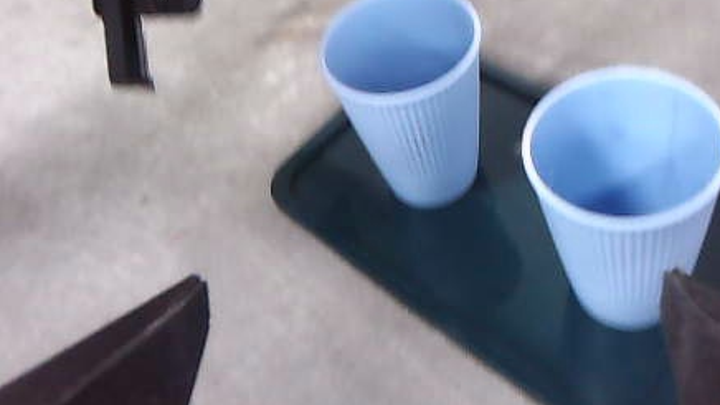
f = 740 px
(1) Would the tray @ (474, 265) be left of centre in a horizontally flipped copy of this image?
Solution: yes
(2) Would lifting the blue cup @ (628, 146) straight up in the picture leave it on the left side of the image?
Solution: no
(3) Is the statement 'the blue cup is to the left of the gripper, as the camera sees it' true or false?
Solution: false
